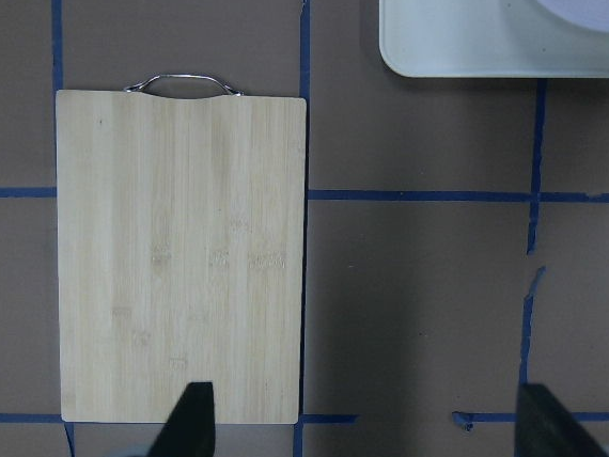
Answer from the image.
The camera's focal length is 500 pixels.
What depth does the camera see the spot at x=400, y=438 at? 53.2 cm
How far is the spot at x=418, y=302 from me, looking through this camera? 51.7 cm
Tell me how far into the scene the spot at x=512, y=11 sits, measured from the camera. 48.7 cm
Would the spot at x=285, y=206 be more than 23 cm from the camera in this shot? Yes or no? yes
